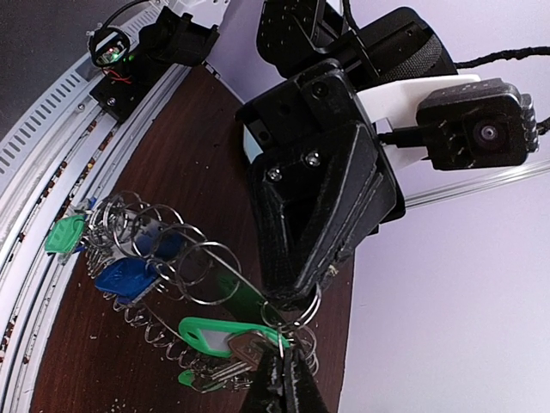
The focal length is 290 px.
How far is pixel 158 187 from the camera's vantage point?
0.402 meters

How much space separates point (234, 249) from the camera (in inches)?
19.45

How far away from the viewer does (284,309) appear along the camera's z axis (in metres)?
0.095

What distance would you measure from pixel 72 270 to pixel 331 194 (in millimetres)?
319

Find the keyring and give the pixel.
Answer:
(155, 249)

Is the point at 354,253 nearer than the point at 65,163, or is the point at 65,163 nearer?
the point at 65,163

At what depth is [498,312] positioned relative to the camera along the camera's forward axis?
538 millimetres

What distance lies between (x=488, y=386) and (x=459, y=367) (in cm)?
9.2

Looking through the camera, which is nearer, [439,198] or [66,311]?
[66,311]

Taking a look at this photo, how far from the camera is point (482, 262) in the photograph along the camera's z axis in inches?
24.92

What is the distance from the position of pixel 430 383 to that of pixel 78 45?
3.170ft

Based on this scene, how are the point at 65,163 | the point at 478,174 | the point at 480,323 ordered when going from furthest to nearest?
the point at 478,174
the point at 480,323
the point at 65,163

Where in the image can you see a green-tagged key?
(214,333)

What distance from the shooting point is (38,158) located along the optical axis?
261mm

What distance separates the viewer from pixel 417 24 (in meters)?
0.164

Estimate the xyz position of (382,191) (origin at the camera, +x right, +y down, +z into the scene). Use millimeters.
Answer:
(49, -6, 132)

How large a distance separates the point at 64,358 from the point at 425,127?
38.8 centimetres

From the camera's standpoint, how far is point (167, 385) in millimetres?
326

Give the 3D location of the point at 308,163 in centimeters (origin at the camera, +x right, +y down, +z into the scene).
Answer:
(1.3, -1.9, 13.0)
